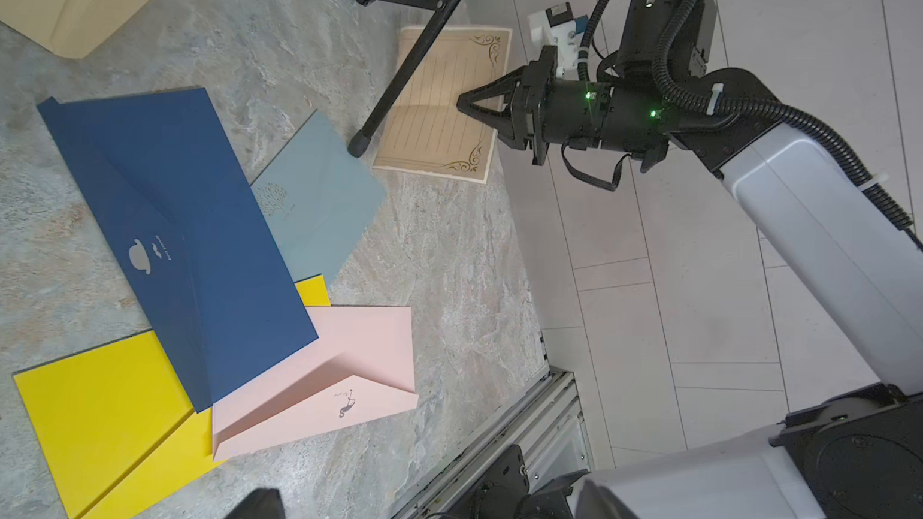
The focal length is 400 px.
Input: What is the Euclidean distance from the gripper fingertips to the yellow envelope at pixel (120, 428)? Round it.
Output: About 0.28m.
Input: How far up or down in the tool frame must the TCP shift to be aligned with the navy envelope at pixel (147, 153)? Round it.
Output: 0.03m up.
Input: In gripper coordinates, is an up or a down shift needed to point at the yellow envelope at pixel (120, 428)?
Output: Down.
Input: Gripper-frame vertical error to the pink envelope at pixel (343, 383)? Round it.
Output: 0.16m down.
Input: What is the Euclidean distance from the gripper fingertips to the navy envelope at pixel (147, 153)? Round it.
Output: About 0.33m.
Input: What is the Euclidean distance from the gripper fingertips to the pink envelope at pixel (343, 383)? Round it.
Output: About 0.29m.
